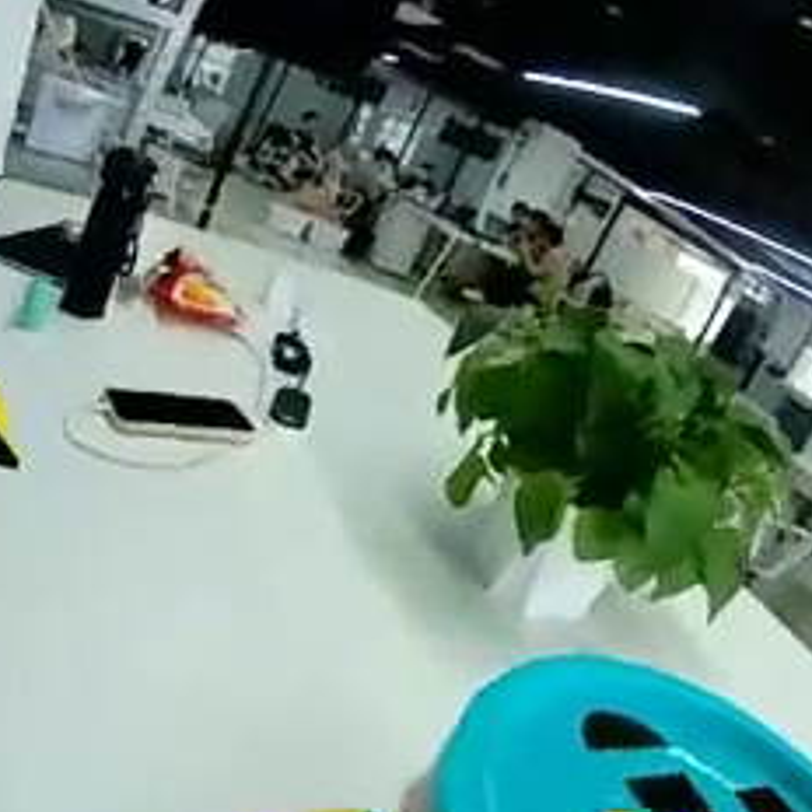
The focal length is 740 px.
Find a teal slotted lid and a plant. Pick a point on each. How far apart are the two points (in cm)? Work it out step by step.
Teal slotted lid: at (575, 736), depth ~ 23.7 cm
Plant: at (614, 421), depth ~ 60.0 cm
Difference across the image ~ 16.5 cm
Depth difference = 60.0 - 23.7 = 36.3 cm
Distance = sqrt(difference across the image**2 + depth difference**2) = sqrt(16.5**2 + 36.3**2) = 39.9 cm
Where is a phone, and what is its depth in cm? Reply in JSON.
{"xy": [138, 411], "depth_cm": 69.0}
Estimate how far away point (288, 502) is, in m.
0.705
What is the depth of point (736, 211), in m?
5.476
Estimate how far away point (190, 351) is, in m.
0.914
